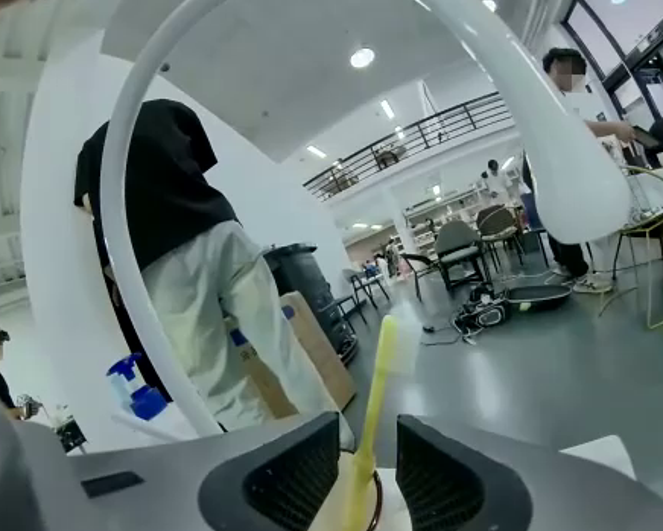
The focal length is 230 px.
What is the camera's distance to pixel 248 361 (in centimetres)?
83.1

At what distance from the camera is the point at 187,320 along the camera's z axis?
594 mm

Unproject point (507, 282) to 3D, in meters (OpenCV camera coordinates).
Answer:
(1.747, 0.114, 1.897)

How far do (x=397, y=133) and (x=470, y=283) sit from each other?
14.723 feet

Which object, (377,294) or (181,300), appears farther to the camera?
(377,294)

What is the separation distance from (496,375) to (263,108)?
245.16 inches

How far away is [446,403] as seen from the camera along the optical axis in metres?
0.789

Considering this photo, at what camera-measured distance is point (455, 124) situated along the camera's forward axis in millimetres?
4609

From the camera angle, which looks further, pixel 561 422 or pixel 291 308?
pixel 291 308

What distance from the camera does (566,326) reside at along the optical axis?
0.799 m

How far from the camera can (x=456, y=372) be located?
3.173 feet

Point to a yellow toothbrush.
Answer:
[376,378]

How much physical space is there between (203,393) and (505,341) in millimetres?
1418

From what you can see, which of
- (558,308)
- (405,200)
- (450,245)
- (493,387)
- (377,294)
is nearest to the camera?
(493,387)

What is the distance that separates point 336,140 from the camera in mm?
5990

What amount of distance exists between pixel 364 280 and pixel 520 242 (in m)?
2.569

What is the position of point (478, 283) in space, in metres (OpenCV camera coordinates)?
(1.746, 0.174, 2.400)

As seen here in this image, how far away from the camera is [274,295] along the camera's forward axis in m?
0.723
